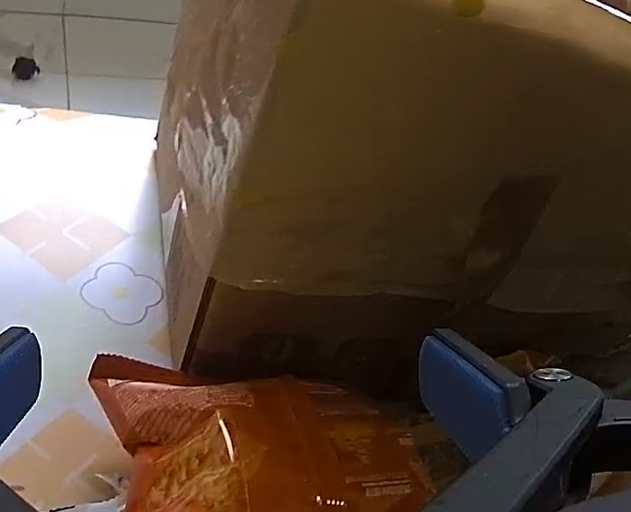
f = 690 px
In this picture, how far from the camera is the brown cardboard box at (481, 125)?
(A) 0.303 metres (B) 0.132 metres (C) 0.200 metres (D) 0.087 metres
C
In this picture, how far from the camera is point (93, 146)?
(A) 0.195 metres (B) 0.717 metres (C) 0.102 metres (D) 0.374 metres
D
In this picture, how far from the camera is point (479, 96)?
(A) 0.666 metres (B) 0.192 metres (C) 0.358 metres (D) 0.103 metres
B
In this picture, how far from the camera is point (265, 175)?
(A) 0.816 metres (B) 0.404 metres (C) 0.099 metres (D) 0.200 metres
D
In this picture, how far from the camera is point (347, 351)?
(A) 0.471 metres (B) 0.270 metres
B
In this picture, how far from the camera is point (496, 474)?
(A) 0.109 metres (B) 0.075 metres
B
